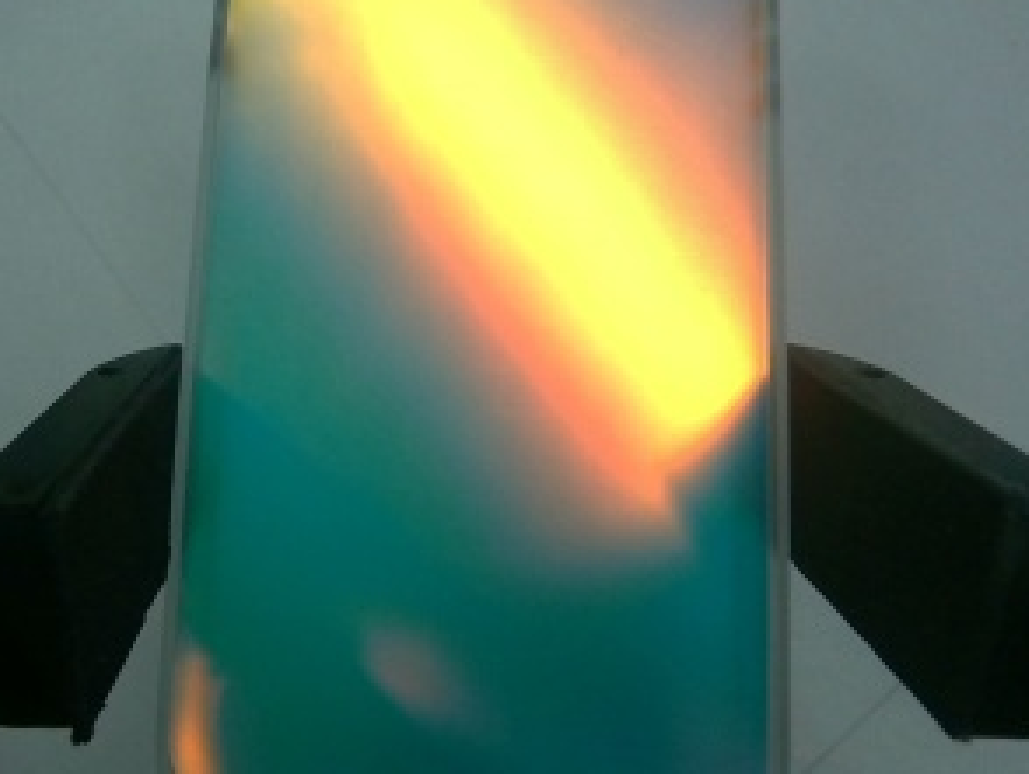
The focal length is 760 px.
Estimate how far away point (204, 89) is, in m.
0.203
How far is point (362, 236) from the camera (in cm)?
8.6
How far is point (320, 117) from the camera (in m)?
0.087
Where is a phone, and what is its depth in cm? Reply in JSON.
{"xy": [481, 555], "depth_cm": 8.2}
